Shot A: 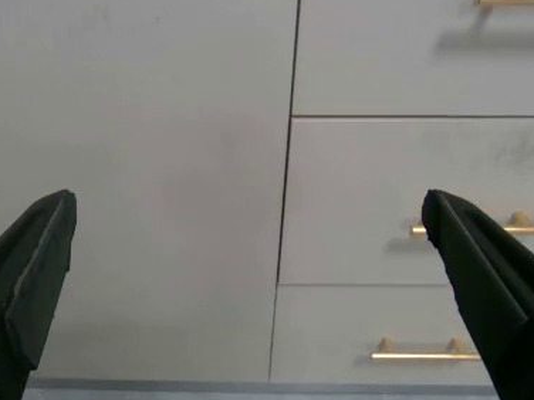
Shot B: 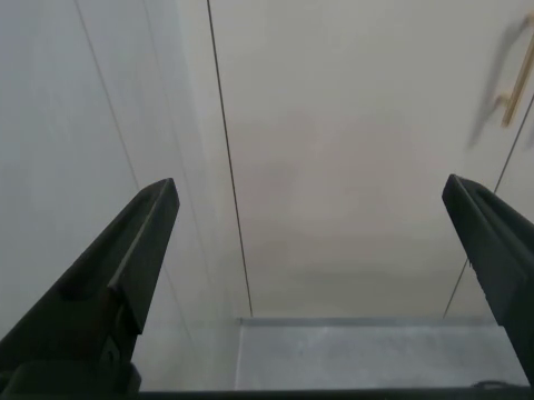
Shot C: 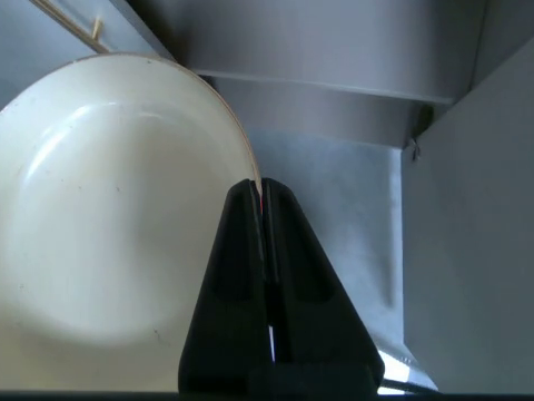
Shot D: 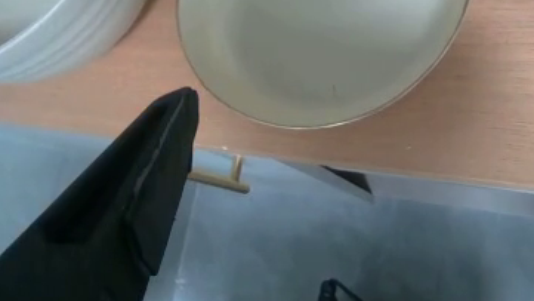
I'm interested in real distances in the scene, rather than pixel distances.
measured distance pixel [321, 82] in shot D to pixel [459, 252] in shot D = 736 mm
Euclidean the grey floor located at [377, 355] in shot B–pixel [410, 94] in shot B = 553 mm
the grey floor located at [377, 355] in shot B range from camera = 733 mm
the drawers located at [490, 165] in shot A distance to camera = 456 mm
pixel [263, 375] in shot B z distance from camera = 716 mm
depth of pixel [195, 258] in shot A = 508 mm
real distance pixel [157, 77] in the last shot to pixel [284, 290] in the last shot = 799 mm
